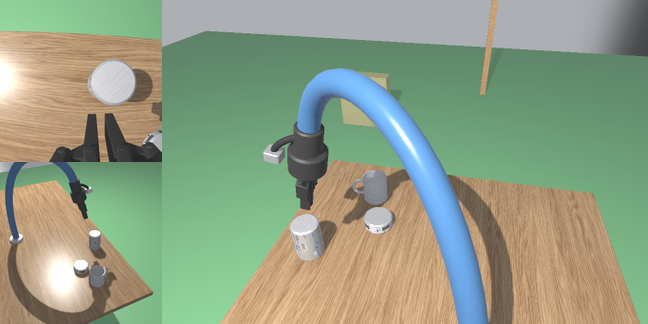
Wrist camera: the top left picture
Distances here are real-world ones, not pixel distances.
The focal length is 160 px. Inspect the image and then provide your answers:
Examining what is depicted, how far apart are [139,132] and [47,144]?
21.3 cm

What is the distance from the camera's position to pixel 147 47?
1.181 feet

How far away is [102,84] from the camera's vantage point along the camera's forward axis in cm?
24.4

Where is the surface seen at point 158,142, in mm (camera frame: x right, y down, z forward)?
(171, 147, 315)

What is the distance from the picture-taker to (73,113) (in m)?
0.350

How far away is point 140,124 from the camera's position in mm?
351

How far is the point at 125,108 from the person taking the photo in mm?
352

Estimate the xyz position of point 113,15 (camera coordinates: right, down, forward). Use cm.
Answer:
(24.9, -50.3, 113.6)

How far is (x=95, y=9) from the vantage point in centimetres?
113.6

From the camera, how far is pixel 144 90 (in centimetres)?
35.5

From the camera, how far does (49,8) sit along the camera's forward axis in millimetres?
1130

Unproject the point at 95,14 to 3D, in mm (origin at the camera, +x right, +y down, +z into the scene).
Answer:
(105, -502, 1134)

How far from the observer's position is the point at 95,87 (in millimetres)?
243
